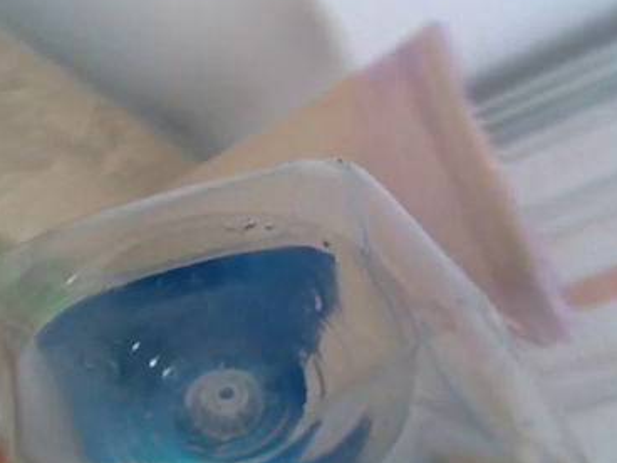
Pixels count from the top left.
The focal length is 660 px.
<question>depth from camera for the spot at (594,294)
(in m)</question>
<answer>0.779 m</answer>
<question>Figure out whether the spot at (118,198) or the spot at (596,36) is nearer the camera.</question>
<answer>the spot at (118,198)</answer>
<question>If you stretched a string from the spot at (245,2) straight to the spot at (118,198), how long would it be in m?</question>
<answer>0.261 m</answer>
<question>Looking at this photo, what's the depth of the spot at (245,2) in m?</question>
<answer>0.690 m</answer>
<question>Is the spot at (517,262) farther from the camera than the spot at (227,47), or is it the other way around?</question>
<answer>the spot at (227,47)</answer>
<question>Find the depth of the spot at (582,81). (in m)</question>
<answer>0.841 m</answer>
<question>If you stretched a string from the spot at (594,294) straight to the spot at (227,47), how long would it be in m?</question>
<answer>0.508 m</answer>
